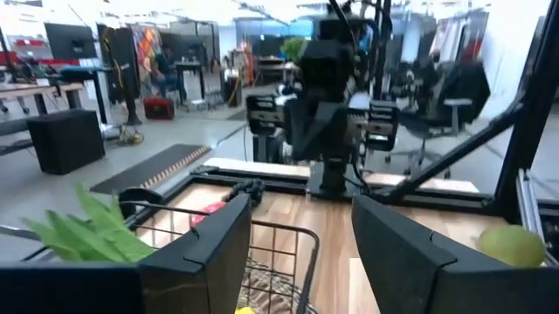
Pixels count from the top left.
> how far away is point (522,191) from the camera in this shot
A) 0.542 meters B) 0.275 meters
A
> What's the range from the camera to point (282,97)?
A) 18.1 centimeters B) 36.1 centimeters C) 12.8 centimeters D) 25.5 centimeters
B
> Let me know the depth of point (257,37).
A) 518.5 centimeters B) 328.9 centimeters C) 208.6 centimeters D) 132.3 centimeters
A
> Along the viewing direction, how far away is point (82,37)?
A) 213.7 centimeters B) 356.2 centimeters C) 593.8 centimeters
B
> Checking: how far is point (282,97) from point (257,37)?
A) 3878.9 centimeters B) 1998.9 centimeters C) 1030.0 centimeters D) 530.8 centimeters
D
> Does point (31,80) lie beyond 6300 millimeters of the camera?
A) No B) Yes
A
